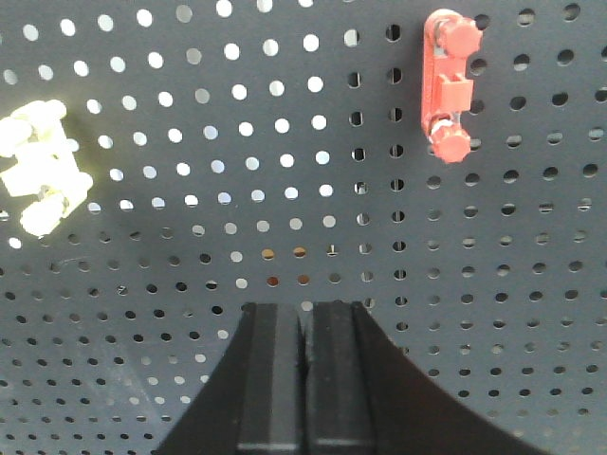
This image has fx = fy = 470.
the yellow clip seen at <43, 166> range from camera: 7.7 inches.
measured depth of pixel <442, 242>: 8.7 inches.
pixel <442, 242> / the yellow clip seen at <43, 166> distance: 7.0 inches.
depth at pixel <245, 257>: 9.3 inches.
pixel <512, 161> distance from viewpoint: 7.9 inches.
